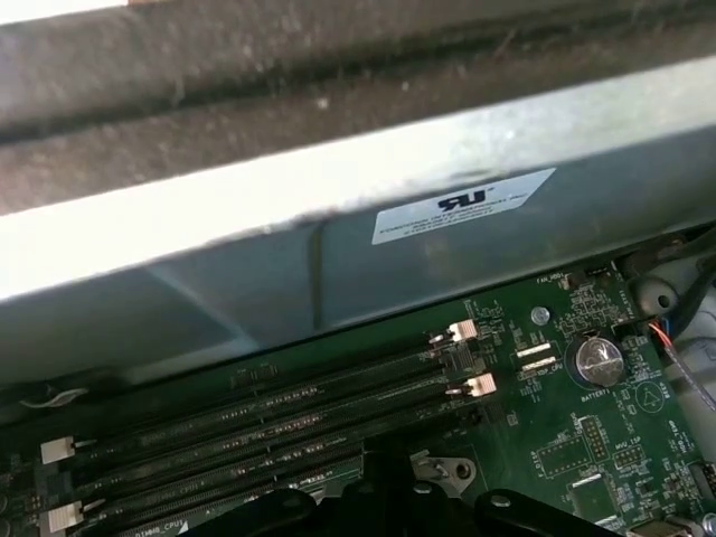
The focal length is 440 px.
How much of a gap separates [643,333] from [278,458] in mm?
157

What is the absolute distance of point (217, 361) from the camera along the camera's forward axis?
0.545 feet

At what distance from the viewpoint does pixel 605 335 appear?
0.587ft

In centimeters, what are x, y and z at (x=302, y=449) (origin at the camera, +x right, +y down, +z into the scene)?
(-2.1, 6.4, 16.2)

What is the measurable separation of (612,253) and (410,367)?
10.3 centimetres

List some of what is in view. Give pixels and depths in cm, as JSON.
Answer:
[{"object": "coin battery", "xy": [594, 361], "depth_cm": 17.6}]

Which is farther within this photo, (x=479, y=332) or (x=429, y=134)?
(x=479, y=332)

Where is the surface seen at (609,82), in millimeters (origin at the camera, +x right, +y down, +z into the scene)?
(20, -15, 34)

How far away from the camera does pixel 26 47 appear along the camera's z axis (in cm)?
2.8

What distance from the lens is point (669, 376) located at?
0.202 meters

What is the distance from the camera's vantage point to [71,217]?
2.8 centimetres

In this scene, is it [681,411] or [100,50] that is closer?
[100,50]

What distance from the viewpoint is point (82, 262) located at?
1.08 inches

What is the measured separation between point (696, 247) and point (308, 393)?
15.4 cm

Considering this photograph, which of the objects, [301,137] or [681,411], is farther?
[681,411]

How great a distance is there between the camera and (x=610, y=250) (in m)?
0.189

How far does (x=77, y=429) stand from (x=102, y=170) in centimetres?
16.6

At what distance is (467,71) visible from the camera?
0.109 ft
